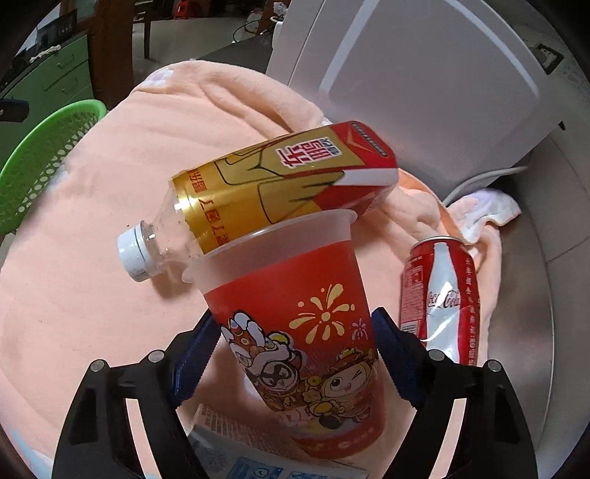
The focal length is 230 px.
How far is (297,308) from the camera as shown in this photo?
7.5 cm

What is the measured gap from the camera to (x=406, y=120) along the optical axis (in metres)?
0.183

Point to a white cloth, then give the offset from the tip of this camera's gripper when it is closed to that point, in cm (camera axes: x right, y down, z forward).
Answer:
[487,210], offset (23.4, -8.7, 7.0)

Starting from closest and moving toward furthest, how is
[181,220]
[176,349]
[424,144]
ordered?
[176,349] → [181,220] → [424,144]

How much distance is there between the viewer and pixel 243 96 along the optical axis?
0.193 metres

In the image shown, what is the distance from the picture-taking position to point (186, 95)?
20.1cm

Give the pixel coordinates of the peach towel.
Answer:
(92,240)

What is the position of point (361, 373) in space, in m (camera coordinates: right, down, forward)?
(0.028, 0.050, 0.081)

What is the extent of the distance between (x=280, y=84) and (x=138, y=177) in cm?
15.9

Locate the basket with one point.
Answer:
[44, 162]

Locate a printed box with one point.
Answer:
(236,453)

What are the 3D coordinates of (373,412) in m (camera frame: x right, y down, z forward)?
(0.037, 0.076, 0.083)

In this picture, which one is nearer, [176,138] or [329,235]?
[329,235]

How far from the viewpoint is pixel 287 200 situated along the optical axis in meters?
0.109

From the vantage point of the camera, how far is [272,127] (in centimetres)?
19.9

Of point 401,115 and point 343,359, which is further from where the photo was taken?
point 401,115

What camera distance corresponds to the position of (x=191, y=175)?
0.096m

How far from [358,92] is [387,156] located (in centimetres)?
10.1

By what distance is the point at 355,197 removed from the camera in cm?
12.8

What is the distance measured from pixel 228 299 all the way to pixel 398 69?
22.4 cm

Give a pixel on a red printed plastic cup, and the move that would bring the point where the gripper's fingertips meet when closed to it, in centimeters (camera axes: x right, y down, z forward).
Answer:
(295, 313), offset (-0.1, -1.6, -5.5)

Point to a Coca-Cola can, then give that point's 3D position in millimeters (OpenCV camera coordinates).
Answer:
[443,295], at (99, 29, 126)

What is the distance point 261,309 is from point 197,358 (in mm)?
37
